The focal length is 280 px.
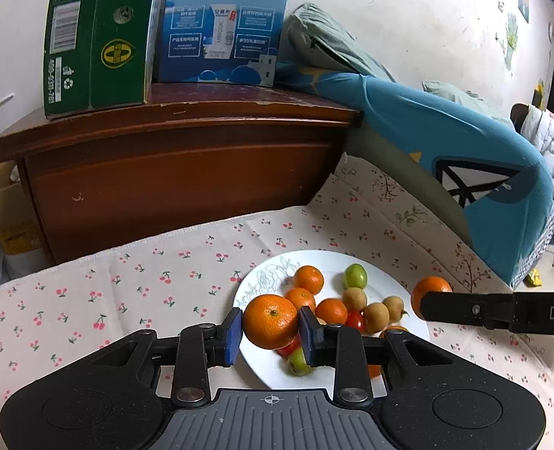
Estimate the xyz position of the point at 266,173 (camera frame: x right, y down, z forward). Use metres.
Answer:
(-0.014, -0.073, 0.391)

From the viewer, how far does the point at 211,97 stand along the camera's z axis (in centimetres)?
30.6

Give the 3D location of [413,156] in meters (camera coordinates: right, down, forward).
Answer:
(0.180, -0.094, 0.331)

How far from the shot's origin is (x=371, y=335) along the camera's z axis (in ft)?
0.817

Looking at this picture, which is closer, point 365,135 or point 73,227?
point 73,227

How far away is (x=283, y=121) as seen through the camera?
0.337m

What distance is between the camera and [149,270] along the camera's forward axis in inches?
11.18

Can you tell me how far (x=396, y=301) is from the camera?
26.5 centimetres

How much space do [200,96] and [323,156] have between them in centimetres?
20.9

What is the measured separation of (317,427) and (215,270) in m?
0.269

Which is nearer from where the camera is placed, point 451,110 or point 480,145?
point 480,145

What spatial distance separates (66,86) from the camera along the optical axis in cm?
19.4

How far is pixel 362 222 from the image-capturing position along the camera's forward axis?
15.49 inches

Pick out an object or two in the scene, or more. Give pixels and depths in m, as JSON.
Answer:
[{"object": "cloth", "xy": [85, 287], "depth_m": 0.243}, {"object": "white plate", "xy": [272, 366], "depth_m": 0.207}, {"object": "dark wooden cabinet", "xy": [182, 175], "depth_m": 0.329}, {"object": "green carton", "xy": [97, 48], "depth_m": 0.189}, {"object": "blue cushion", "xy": [459, 145], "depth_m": 0.272}, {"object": "blue carton", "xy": [220, 33], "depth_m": 0.436}]

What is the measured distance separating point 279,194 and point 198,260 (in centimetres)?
17.1

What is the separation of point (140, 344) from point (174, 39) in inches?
22.04

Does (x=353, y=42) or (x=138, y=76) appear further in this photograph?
(x=353, y=42)

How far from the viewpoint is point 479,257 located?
0.865ft
